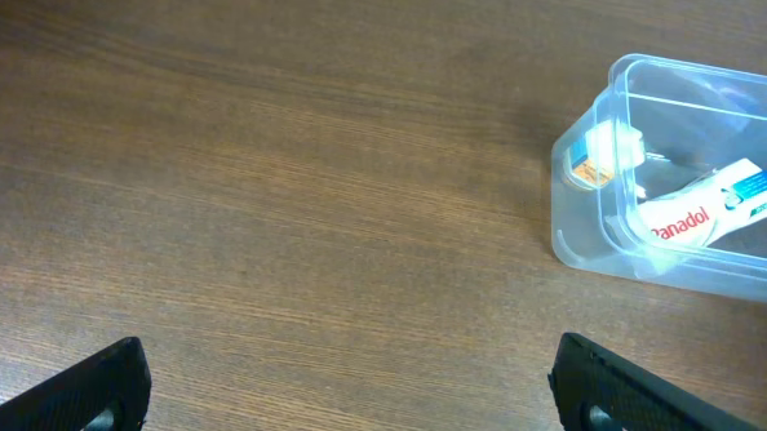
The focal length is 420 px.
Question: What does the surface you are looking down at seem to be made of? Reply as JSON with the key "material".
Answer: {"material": "wood"}

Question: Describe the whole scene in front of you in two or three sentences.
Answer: I'm looking down at a brown surface with a visible wood grain, most of it empty. At the right edge is a clear plastic bin holding a white Panadol package and a small white bottle-like item with a blue and orange label. The dark tips of my gripper show at the bottom left and bottom right.

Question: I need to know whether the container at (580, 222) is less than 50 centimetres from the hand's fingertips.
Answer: Yes.

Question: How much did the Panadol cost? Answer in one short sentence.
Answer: I can't tell its price from this photo.

